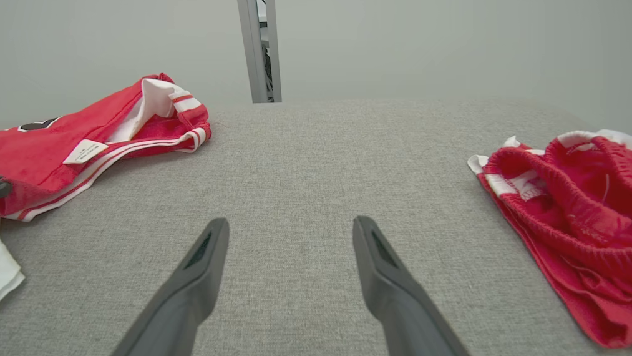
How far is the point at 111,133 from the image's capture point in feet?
0.84

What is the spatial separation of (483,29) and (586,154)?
1.692ft

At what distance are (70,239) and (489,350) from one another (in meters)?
0.25

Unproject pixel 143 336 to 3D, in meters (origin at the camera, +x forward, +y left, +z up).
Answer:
(0.061, 0.036, -0.033)

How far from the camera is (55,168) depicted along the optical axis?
8.28 inches

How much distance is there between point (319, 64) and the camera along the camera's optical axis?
64.3 cm

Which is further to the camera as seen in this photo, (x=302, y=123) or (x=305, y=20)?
(x=305, y=20)

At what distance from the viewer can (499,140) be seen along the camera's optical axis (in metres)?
0.30

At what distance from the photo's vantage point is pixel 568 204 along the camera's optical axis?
0.18 m

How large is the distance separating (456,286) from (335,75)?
1.831 feet

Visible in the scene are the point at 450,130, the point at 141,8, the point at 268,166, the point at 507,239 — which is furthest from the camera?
the point at 141,8

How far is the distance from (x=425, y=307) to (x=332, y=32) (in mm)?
619

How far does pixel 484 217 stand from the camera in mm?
217

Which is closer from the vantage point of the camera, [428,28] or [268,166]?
[268,166]

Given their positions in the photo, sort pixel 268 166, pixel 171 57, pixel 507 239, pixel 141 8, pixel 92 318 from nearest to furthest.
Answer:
pixel 92 318 → pixel 507 239 → pixel 268 166 → pixel 141 8 → pixel 171 57

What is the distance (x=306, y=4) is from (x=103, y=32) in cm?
39.9

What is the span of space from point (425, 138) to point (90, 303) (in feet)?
0.95

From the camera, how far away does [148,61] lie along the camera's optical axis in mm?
600

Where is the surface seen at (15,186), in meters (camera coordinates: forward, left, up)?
(0.183, 0.199, -0.006)

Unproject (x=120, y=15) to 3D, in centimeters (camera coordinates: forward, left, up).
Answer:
(54.6, 37.2, 30.9)

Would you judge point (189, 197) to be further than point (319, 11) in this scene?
No

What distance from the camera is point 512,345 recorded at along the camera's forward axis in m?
0.15

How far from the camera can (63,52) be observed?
1.880 feet
